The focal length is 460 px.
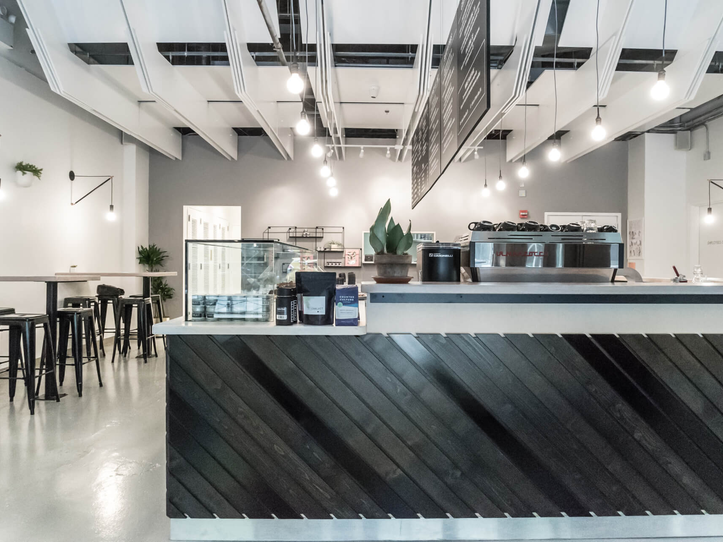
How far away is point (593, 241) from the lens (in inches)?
120

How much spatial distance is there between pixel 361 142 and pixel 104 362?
5.34m

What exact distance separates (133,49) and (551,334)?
4.28m

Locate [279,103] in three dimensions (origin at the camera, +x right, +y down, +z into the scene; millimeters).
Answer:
(-1167, -2394, 6570)

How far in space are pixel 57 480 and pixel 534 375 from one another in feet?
8.90

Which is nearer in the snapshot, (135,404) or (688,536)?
(688,536)

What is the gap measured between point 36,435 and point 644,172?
8756 millimetres

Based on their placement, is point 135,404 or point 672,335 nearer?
point 672,335

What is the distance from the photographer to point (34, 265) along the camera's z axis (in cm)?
567

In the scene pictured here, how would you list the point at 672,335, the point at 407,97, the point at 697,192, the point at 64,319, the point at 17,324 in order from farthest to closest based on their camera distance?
the point at 697,192 > the point at 407,97 > the point at 64,319 > the point at 17,324 > the point at 672,335

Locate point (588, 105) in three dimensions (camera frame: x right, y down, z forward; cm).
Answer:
(251, -183, 498)

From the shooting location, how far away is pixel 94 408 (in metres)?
4.03

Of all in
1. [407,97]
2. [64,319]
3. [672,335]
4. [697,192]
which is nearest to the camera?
[672,335]

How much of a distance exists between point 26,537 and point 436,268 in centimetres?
229

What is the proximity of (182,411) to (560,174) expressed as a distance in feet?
25.8

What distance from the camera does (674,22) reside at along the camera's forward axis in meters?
4.20

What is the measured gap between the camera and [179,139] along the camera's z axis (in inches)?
321

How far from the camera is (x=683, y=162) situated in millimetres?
7517

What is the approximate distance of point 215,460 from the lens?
2137mm

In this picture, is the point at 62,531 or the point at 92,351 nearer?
the point at 62,531

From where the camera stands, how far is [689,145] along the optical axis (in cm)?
735

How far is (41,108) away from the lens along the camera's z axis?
226 inches

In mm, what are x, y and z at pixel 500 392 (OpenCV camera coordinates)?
(651, 570, 2120)
